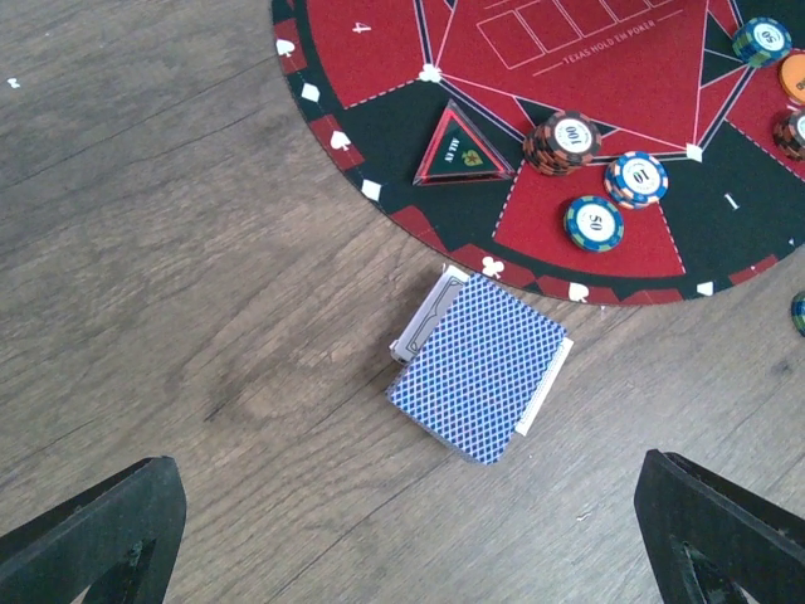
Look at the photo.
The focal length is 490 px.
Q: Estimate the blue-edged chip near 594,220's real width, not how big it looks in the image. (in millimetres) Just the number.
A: 41
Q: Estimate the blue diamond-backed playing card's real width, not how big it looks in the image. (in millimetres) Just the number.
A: 63
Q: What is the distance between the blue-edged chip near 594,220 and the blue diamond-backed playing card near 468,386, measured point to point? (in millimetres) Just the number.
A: 152
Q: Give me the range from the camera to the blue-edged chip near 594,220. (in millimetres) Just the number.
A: 329
